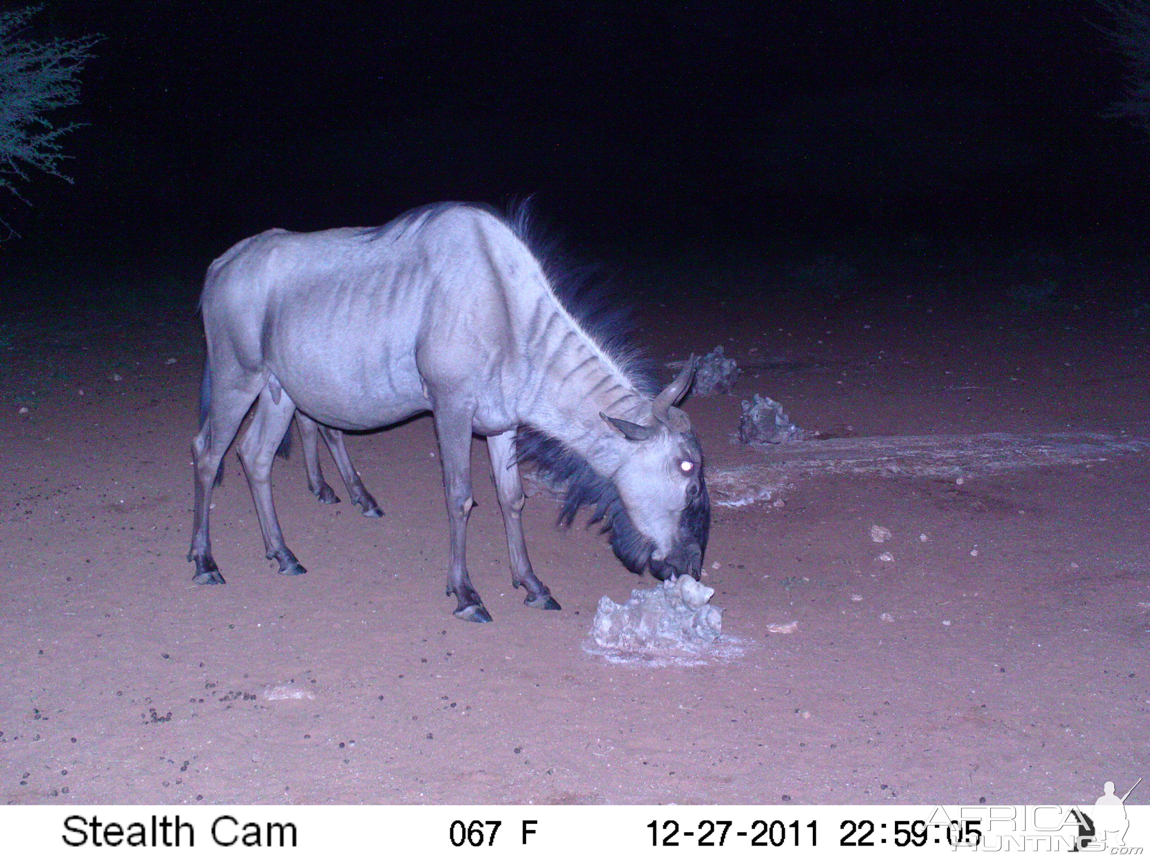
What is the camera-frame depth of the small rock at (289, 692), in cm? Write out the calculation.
Opposite edges: (265, 695), (312, 693)
True size across the line of sight ≈ 21.3 cm
Size in pixels = √((312 - 265)² + (695 - 693)²) = 47 px
Focal length ≈ 990 px
Depth = focal length · true size / size in pixels = 990 · 21.3 / 47 = 448.7 cm
